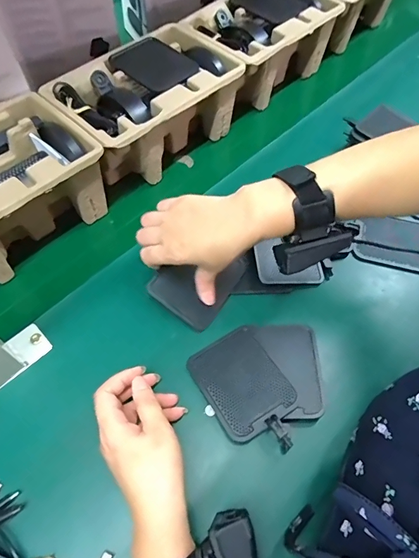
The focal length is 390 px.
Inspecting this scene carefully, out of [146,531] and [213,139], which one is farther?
[213,139]

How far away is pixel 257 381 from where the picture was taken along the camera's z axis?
0.384 metres

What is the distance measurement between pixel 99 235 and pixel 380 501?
1.383 feet

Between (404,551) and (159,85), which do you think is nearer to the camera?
(404,551)

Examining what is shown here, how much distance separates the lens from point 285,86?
0.685 meters

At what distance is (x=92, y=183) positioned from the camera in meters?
0.462

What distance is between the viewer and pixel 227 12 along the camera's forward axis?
1.940 feet

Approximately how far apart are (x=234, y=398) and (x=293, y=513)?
0.363 feet

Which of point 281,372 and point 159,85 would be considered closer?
point 281,372

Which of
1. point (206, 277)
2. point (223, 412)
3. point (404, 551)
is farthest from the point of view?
point (206, 277)

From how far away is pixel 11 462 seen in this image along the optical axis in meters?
0.358

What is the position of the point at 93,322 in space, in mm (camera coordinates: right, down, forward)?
(-132, 50, 446)

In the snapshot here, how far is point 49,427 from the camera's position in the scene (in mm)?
380

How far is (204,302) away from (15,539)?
26.7cm

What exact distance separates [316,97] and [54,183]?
0.534m

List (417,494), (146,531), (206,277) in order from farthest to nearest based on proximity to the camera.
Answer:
(206,277)
(146,531)
(417,494)

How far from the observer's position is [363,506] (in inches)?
8.31

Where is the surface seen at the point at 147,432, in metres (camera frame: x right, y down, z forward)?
(-0.048, 0.120, 0.306)

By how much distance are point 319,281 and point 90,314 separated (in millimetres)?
268

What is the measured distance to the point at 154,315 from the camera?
470mm

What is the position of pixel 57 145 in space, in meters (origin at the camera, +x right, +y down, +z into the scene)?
(-0.176, -0.154, 0.451)

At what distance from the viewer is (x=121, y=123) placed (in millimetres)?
449

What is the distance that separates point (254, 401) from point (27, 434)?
0.718 ft
